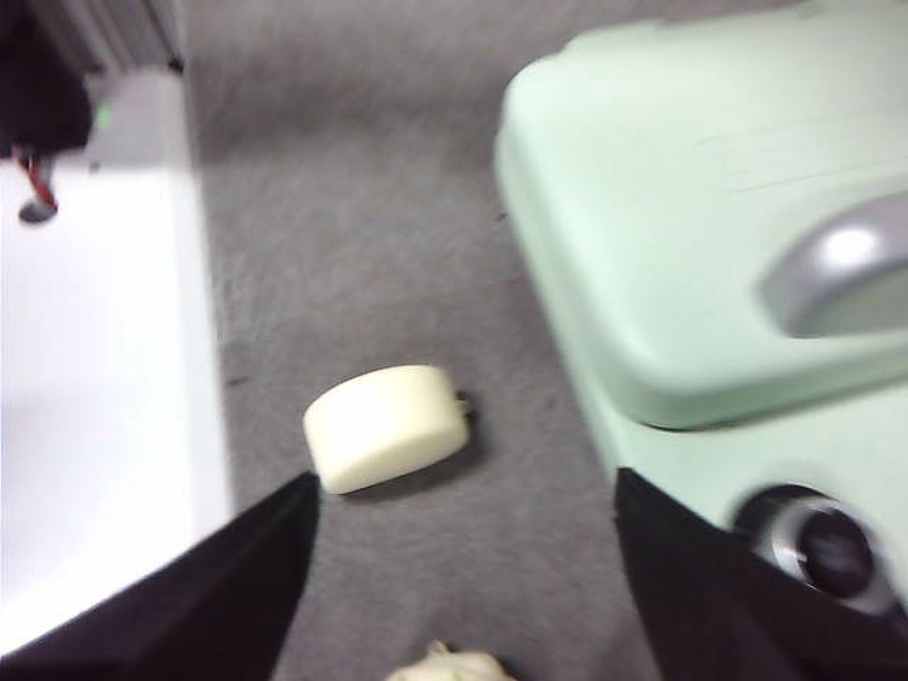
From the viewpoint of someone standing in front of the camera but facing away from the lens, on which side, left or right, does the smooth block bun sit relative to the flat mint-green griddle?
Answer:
left
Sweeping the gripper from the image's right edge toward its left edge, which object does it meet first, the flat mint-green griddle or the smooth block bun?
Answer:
the flat mint-green griddle
